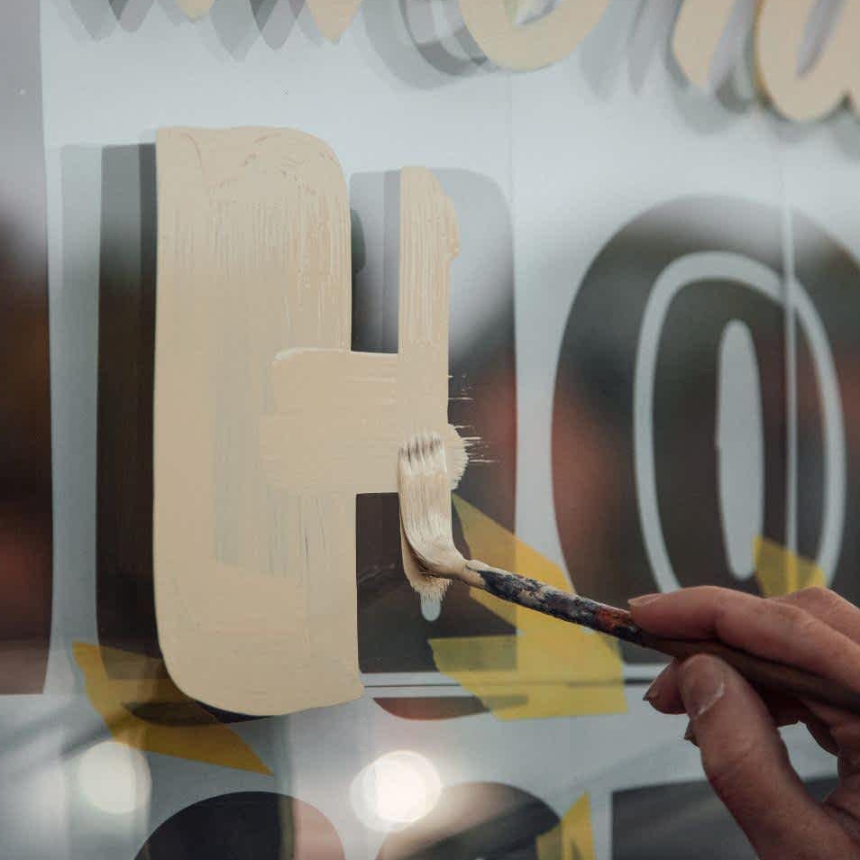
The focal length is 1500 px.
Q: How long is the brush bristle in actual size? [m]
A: I'd say 0.048 m.
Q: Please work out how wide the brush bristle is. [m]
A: 0.014 m wide.
